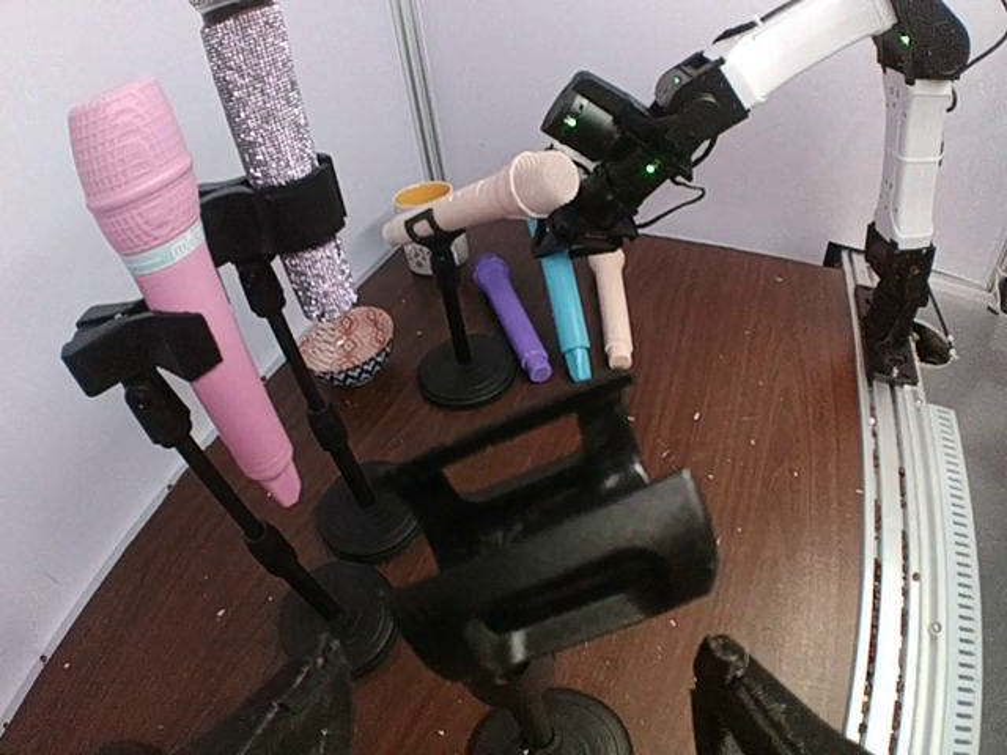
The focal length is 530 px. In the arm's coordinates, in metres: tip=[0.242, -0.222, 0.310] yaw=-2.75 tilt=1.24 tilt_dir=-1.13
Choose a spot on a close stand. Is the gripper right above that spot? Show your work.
Close stand: pixel (529, 585)
Spot straight below the gripper: (523, 668)
Error right in the image ≈ 0.005 m
Error up in the image ≈ 0.002 m
Image right, in the arm's axes = (cos(yaw), sin(yaw)) = (cos(-2.75), sin(-2.75)) = (-0.924, -0.382)
Image up, in the arm's axes = (-sin(yaw), cos(yaw)) = (0.382, -0.924)
Move = error right * image right + error up * image up = 0.005 * (-0.924, -0.382) + 0.002 * (0.382, -0.924) = (-0.004, -0.004) m
Goal = tip + move = (0.242, -0.222) + (-0.004, -0.004) = (0.238, -0.226) m
Distance to move = sqrt((-0.004)^2 + (-0.004)^2) = 0.006 m
Lined up (within 0.02 m)? 0.006 < 0.02, so yes
